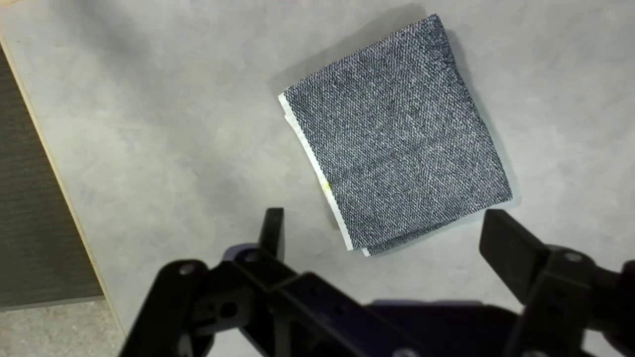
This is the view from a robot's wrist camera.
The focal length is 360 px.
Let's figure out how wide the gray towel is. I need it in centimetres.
20.1 cm

